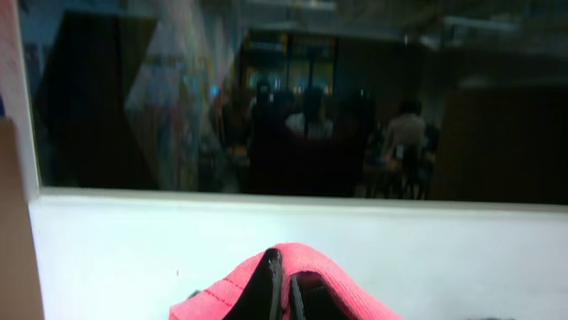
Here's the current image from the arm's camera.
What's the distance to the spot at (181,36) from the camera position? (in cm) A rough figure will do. I'd estimate 67 cm.
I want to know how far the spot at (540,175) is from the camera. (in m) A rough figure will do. 0.84 m.
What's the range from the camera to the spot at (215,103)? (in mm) It's about 715 mm away.
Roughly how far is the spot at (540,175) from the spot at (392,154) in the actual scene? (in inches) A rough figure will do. It comes to 18 in.
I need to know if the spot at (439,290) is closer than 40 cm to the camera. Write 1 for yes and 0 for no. 0
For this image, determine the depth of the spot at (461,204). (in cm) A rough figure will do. The camera is 82 cm from the spot at (461,204).
